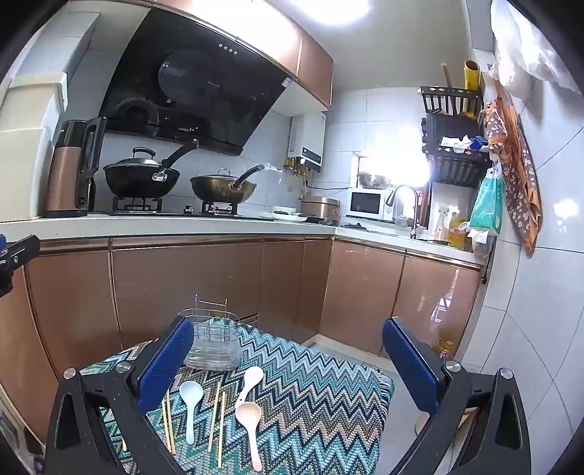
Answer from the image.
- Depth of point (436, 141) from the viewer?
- 37.9 inches
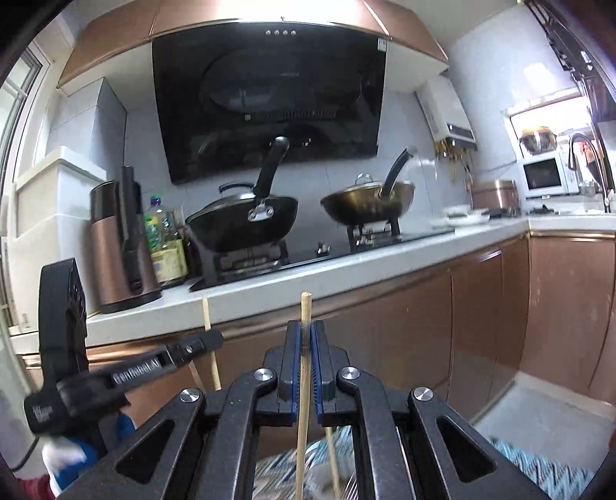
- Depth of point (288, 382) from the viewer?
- 3.1 inches
